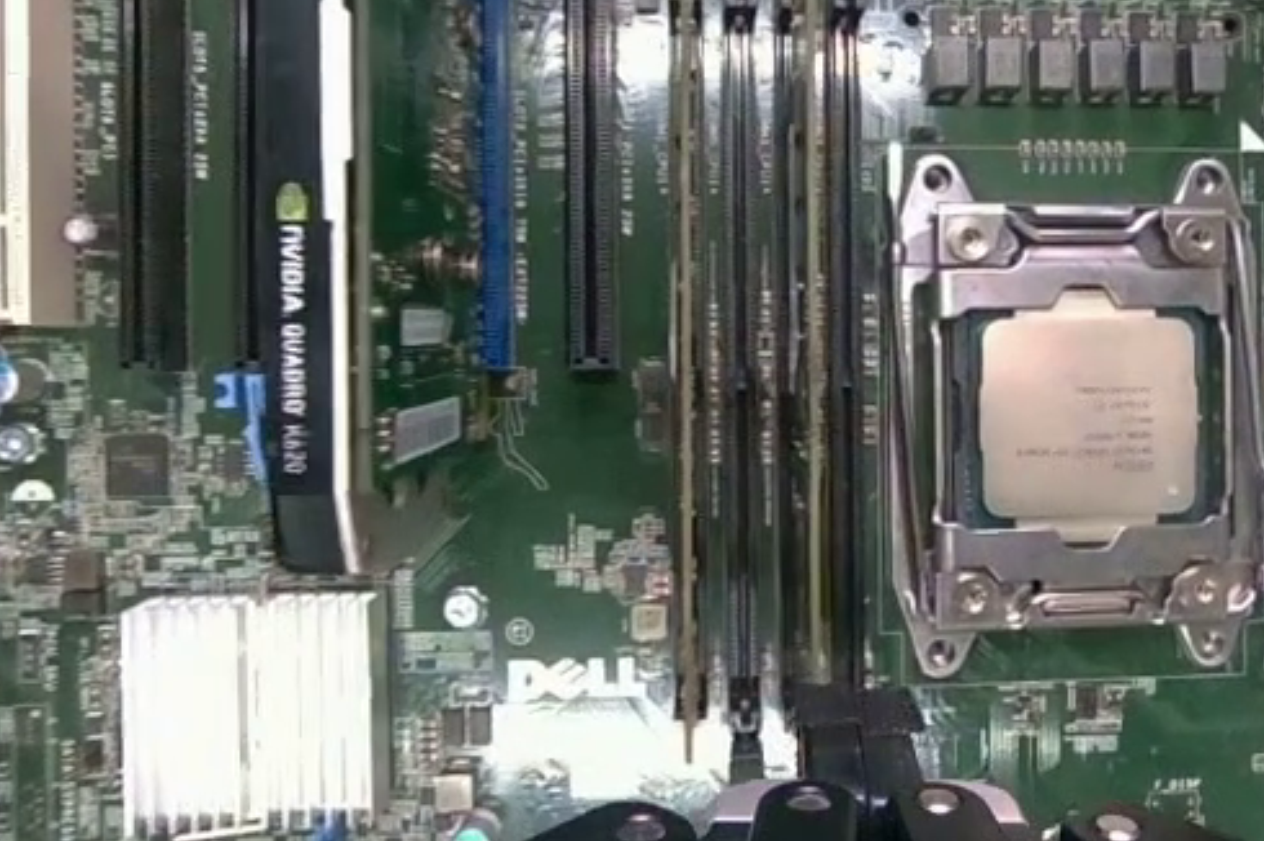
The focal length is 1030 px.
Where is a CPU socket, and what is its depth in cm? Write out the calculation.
Position in the image: (1089, 416)
Edges: (1071, 206), (1087, 626)
Apparent span = √((1087 − 1071)² + (626 − 206)²) = 420 px
Actual span ≈ 8.3 cm
Distance = focal length × actual span ÷ apparent span = 1030 × 8.3 ÷ 420 = 20.4 cm
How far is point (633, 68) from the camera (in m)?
0.200
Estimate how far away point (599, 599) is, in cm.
19.9
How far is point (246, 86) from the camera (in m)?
0.189
